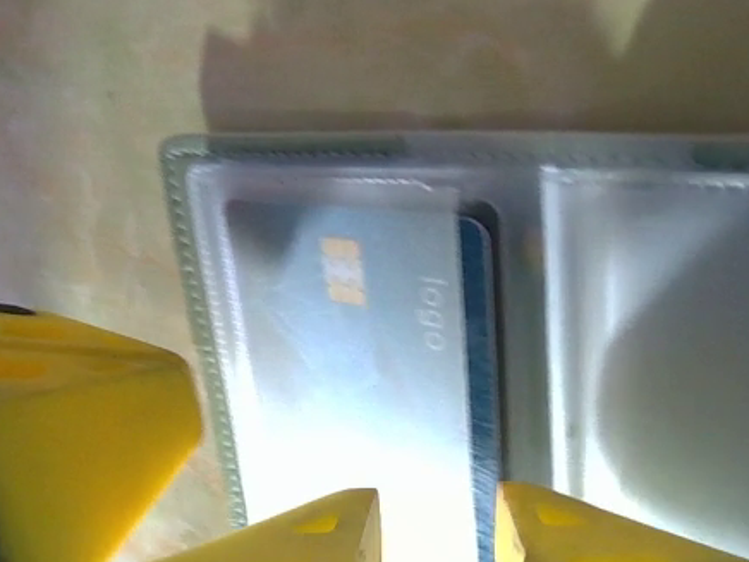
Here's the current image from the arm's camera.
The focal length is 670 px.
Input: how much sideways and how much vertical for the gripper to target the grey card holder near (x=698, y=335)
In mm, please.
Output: 32 millimetres to the right and 28 millimetres up
